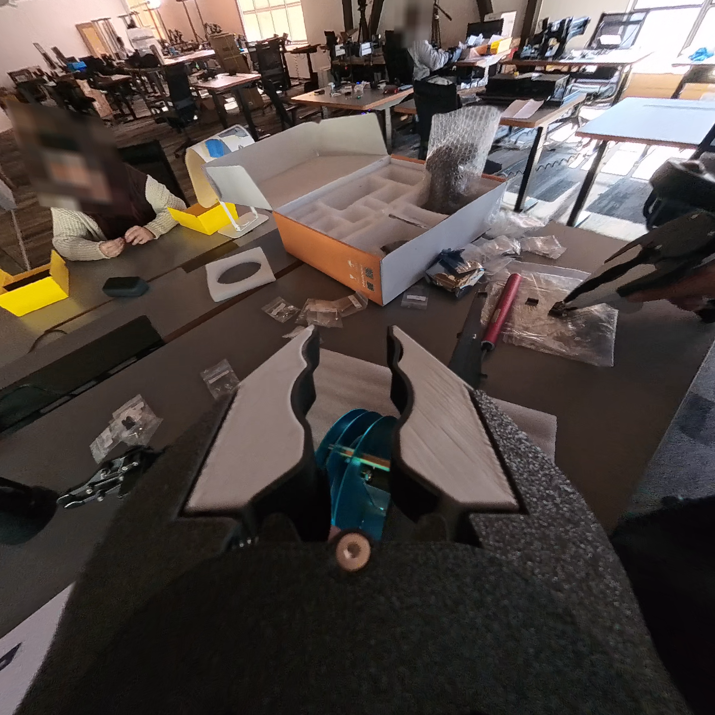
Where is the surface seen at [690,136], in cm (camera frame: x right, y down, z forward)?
(172.0, -114.3, 155.1)

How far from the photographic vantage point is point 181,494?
0.06 m

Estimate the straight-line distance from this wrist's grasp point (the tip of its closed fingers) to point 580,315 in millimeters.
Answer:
423

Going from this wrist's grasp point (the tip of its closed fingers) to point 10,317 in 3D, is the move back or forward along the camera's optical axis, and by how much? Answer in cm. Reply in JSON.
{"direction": "forward", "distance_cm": 107.6}

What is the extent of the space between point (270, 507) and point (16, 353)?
157.1 cm

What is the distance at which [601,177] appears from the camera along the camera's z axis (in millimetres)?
2922

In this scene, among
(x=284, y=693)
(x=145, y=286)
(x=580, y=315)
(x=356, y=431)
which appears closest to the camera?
(x=284, y=693)

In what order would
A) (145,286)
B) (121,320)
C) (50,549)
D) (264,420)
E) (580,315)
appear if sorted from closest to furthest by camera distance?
1. (264,420)
2. (50,549)
3. (580,315)
4. (121,320)
5. (145,286)

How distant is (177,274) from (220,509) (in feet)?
4.76

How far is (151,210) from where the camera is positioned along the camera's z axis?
1.57 metres

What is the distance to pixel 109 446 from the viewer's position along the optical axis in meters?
0.38

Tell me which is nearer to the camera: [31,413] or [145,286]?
[31,413]

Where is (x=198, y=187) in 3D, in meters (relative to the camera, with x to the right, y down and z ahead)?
(-0.649, -0.693, 1.223)

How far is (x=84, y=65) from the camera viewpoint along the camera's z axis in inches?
194.14

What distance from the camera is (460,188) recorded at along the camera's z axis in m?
0.56

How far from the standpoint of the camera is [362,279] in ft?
1.56

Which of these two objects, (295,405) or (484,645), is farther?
(295,405)

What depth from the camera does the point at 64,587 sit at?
0.948 ft

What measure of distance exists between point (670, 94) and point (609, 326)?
4.82m

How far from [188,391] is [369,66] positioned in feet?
20.10

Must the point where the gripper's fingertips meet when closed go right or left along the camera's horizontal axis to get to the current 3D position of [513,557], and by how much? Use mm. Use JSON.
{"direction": "right", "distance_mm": 28}

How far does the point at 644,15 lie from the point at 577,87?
3.494ft

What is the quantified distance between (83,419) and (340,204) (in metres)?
0.57

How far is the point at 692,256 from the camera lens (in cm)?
32.4

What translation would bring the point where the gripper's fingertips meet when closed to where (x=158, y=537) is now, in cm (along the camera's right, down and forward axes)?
(-3.8, 4.9, -9.6)

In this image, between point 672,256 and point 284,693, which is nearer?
point 284,693

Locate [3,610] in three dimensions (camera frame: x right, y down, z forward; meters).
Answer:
(-0.334, 0.239, 0.282)
